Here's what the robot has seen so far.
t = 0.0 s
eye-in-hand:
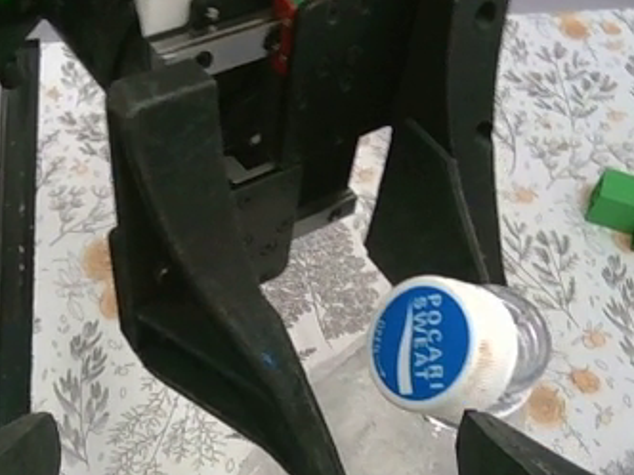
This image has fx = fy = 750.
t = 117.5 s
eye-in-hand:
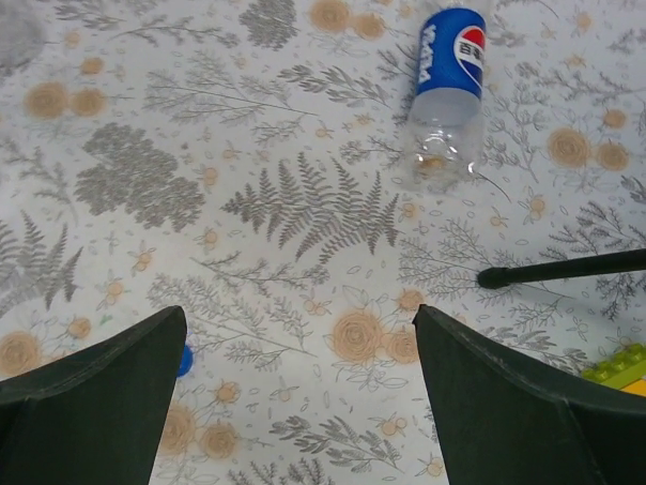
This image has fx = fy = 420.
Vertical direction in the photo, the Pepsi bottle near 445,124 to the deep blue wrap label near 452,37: up.
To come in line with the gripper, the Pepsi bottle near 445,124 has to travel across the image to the left.
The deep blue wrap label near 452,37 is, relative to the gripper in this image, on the right.
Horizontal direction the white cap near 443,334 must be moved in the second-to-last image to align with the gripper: left.
